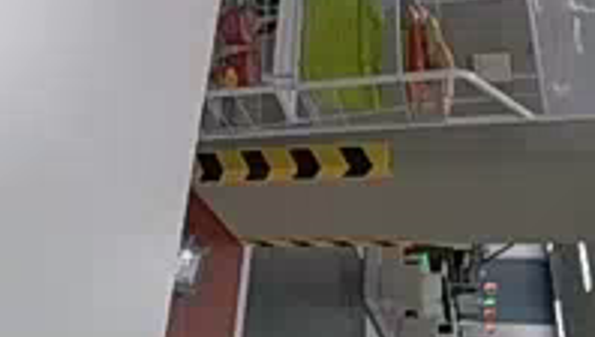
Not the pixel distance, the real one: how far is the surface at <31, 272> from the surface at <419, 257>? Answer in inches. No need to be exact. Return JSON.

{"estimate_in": 278}

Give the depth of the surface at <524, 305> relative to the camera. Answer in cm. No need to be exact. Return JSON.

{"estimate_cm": 1157}

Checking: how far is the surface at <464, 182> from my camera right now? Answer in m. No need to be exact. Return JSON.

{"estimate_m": 2.47}

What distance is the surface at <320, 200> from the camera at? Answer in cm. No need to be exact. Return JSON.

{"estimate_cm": 271}

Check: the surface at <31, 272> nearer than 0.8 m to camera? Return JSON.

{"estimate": true}

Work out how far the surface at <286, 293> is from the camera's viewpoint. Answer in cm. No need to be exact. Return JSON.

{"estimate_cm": 420}

